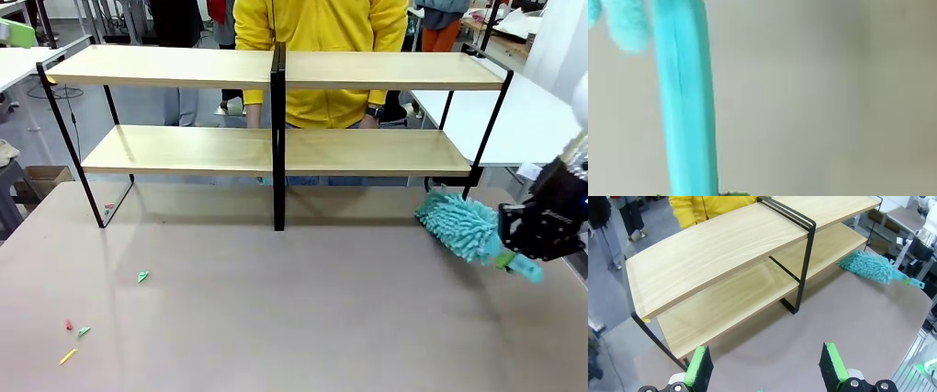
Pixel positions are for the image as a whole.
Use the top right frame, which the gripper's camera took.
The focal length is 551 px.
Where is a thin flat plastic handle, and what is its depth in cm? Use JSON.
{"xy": [688, 148], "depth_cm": 11.0}
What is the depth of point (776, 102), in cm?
27.3
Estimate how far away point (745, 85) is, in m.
0.27
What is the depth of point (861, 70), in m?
0.25
